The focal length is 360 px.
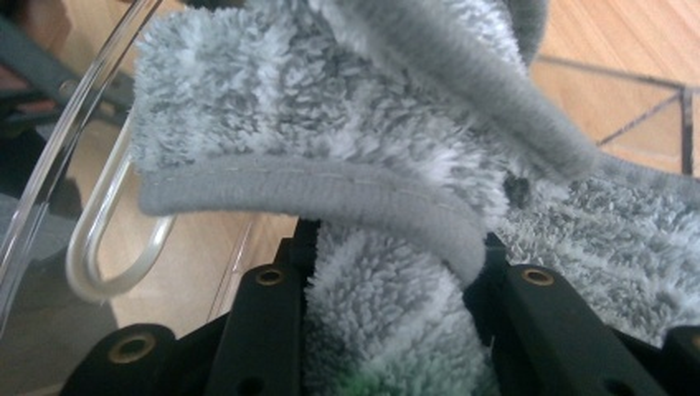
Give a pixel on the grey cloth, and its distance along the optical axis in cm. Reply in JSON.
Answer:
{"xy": [347, 165], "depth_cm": 6.4}

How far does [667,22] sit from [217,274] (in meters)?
0.35

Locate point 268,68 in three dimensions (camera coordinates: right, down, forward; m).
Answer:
(-0.014, -0.022, 0.062)

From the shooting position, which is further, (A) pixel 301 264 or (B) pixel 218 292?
(B) pixel 218 292

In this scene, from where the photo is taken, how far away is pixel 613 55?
0.810ft

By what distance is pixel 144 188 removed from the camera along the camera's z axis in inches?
2.72

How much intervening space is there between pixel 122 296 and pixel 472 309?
0.23 meters

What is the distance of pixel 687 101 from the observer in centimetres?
23.6

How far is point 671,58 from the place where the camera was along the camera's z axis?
244 millimetres

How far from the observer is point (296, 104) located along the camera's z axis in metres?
0.06

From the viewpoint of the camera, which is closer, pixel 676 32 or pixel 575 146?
pixel 575 146

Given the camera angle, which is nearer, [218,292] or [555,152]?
[555,152]

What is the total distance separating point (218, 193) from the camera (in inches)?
2.58

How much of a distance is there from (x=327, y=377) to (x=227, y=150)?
4.5 centimetres

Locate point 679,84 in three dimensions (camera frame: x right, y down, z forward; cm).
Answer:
(22.1, -7.5, 23.9)

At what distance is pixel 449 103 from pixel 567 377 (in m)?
0.04

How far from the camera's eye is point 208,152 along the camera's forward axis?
66 millimetres

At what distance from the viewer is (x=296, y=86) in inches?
2.43
